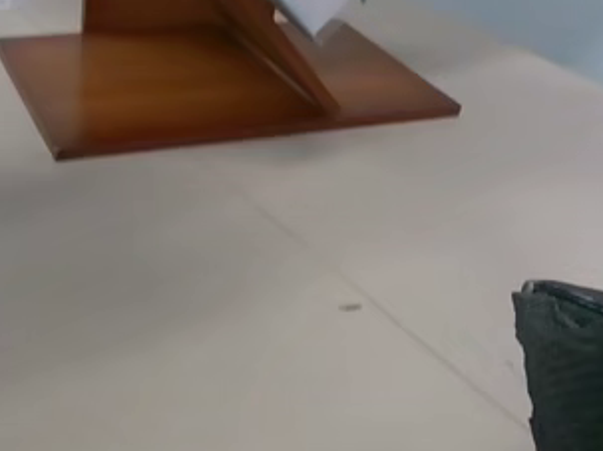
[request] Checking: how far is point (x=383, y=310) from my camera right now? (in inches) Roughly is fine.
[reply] 14in
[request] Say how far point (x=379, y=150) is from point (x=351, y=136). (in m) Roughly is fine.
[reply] 0.02m
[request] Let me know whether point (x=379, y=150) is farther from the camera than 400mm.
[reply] yes
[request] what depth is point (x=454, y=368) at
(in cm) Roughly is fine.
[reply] 34cm
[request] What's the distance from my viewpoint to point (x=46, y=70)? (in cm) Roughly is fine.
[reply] 48cm
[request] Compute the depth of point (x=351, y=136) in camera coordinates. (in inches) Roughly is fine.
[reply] 20in
